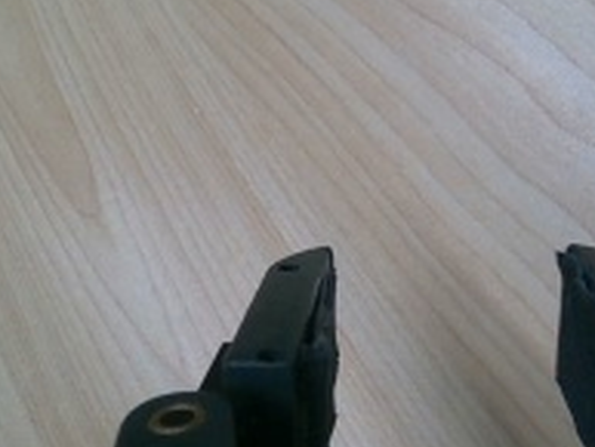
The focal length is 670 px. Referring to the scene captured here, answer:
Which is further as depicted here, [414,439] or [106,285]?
[106,285]

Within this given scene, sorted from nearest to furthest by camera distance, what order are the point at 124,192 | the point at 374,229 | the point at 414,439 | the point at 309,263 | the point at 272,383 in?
the point at 272,383
the point at 309,263
the point at 414,439
the point at 374,229
the point at 124,192

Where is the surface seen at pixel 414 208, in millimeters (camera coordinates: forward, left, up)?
(158, -28, 4)

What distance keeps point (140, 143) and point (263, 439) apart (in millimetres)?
134

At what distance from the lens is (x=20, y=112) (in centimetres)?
21.1

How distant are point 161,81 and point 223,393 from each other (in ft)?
0.46

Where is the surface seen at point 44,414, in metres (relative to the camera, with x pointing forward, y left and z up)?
(0.171, 0.061, -0.047)

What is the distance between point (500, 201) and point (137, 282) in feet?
0.30

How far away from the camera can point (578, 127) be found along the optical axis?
15.1 centimetres

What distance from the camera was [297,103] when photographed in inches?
7.06

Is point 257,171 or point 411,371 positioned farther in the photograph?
point 257,171

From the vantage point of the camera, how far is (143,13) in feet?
0.69

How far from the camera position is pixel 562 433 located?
0.13 meters

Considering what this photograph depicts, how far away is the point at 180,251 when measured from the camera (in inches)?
6.89

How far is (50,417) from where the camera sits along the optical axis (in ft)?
0.56

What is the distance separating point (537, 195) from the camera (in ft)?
0.49

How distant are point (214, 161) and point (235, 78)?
0.03 meters

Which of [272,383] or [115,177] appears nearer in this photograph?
[272,383]

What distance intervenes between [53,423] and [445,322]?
0.321 ft

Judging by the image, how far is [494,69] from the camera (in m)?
0.16

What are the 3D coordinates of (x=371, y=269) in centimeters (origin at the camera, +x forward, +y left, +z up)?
(15.6, -1.8, -1.1)

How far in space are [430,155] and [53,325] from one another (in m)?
0.10

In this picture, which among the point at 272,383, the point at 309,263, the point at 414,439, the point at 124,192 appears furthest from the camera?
the point at 124,192
